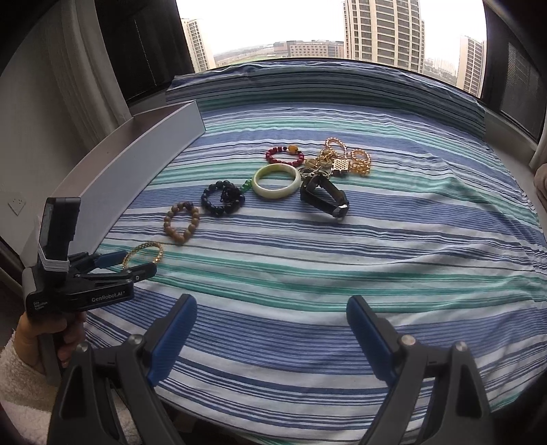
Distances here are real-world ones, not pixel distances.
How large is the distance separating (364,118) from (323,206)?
0.379 m

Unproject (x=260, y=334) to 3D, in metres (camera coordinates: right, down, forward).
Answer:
(-0.011, 0.102, 0.200)

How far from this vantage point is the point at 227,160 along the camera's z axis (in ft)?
1.302

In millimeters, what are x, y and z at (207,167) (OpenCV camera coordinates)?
(-128, -137, 393)

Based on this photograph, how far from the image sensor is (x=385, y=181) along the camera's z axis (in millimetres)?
307

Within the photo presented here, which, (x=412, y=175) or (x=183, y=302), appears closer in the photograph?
(x=183, y=302)

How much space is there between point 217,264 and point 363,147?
35.7 centimetres

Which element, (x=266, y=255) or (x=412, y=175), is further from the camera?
(x=412, y=175)

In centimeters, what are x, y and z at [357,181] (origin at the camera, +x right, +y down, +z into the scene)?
(14.2, -9.0, 31.5)

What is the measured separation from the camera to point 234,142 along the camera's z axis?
0.441 meters

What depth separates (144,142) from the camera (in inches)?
13.89

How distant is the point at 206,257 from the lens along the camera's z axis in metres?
0.265

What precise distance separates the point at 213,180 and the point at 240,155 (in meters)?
0.085

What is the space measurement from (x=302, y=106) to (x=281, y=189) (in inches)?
15.75

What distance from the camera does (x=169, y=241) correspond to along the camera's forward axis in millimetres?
292

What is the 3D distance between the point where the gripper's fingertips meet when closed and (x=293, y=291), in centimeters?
10.1

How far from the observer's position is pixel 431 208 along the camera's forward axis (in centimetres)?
26.2

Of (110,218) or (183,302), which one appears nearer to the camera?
(183,302)

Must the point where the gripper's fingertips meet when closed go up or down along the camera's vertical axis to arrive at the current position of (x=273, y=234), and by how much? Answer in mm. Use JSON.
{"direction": "up", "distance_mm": 39}

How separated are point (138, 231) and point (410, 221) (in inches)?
17.16

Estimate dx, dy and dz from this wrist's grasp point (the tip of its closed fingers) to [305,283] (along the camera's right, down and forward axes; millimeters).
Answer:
(37, 16, 98)

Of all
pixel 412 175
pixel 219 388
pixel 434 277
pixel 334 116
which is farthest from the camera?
pixel 334 116

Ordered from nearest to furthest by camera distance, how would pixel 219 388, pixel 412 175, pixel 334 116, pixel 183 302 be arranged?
pixel 183 302 → pixel 219 388 → pixel 412 175 → pixel 334 116

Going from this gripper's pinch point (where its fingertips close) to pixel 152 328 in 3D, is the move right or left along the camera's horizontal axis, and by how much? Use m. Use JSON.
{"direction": "left", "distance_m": 0.054}

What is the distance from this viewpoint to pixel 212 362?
7.28 inches

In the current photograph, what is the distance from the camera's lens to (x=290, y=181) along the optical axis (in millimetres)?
334

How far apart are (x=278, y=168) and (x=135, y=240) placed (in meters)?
0.277
